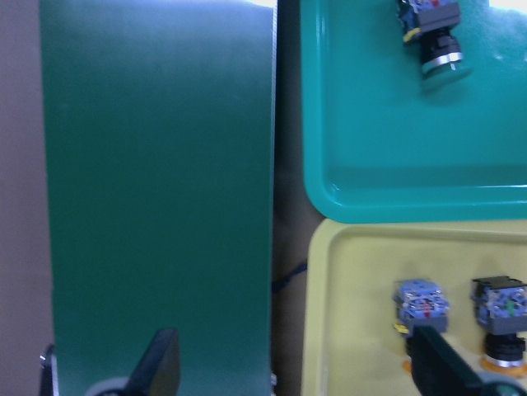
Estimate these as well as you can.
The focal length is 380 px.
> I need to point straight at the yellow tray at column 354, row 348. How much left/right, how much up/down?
66mm right, then 91mm down
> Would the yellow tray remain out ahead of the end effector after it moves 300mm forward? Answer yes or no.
No
